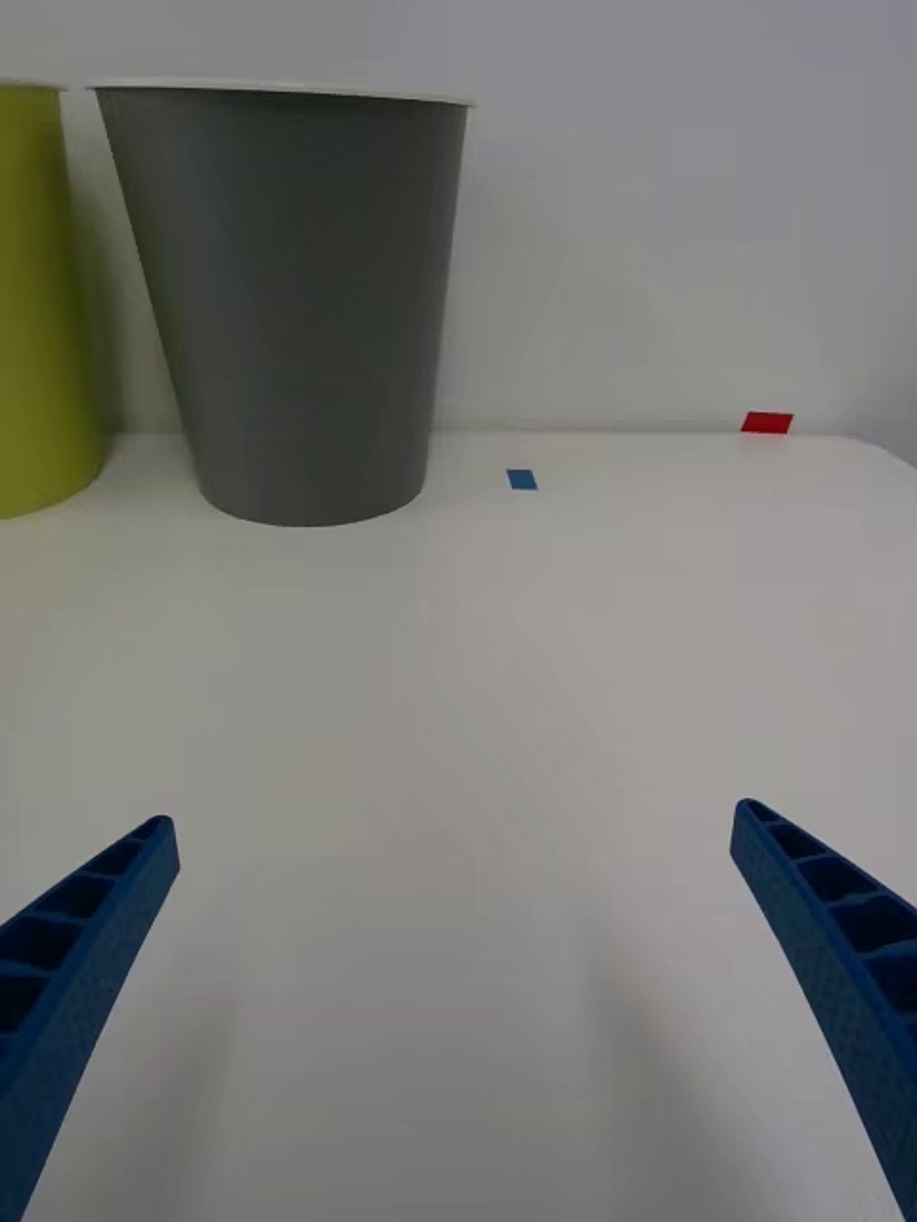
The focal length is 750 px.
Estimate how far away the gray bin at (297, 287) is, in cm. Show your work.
Physical span ~ 22.9 cm
Opposite edges: (247, 517), (281, 89)
Apparent span = sqrt((281 - 247)**2 + (517 - 89)**2) = 429 px
Depth = focal length * physical span / apparent span = 750 * 22.9 / 429 = 40.0 cm
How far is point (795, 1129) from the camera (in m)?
0.191
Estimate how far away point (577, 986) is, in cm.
22.1
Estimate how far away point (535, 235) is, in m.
0.560
